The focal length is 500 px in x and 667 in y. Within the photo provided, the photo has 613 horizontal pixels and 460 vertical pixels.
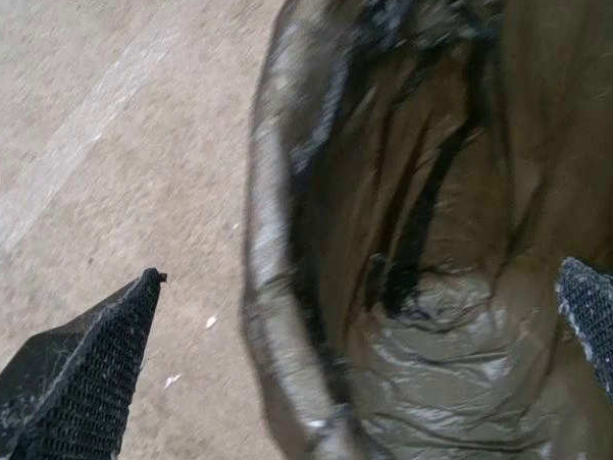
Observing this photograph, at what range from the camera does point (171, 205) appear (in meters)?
0.390

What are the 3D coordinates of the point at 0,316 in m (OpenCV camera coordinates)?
(-0.217, 0.046, 0.353)

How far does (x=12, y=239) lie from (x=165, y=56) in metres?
0.173

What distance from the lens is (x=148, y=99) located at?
0.434 meters

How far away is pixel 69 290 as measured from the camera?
1.184ft

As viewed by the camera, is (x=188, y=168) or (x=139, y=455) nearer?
(x=139, y=455)

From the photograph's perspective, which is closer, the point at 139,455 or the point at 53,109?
the point at 139,455

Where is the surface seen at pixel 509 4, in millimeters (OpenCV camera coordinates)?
(93, -77, 226)

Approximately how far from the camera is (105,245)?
1.229ft

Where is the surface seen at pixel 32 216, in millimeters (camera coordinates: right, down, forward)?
(-213, -7, 386)

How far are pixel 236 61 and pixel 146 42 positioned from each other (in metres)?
0.084

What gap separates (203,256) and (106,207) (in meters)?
0.085

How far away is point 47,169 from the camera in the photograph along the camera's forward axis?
0.404 meters

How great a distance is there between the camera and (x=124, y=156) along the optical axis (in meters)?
0.409

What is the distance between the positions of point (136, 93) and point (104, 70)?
1.50 inches

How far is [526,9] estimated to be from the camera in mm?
228

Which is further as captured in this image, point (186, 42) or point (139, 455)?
point (186, 42)

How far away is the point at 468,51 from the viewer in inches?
9.32

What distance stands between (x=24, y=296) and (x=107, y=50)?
0.189m

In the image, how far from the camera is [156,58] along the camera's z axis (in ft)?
1.486

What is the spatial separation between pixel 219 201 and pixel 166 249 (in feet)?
0.163
